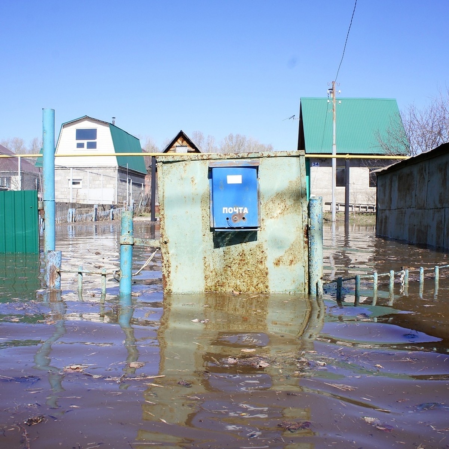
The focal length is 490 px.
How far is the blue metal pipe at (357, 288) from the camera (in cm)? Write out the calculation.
Edge pixels: (357, 274), (357, 305)
True size ≈ 37.2 cm
Apparent size = 305 - 274 = 31 px
Distance = focal length · true size / apparent size = 490 · 37.2 / 31 = 588.0 cm
